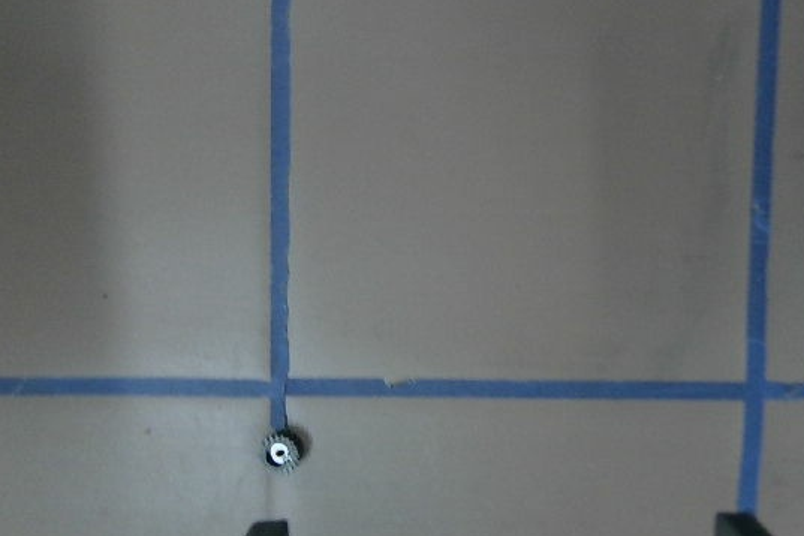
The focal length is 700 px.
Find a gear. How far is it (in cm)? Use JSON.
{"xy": [282, 446], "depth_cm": 36.4}
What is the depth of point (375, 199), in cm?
35.6
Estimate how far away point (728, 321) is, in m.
0.36
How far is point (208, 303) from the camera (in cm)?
36.2
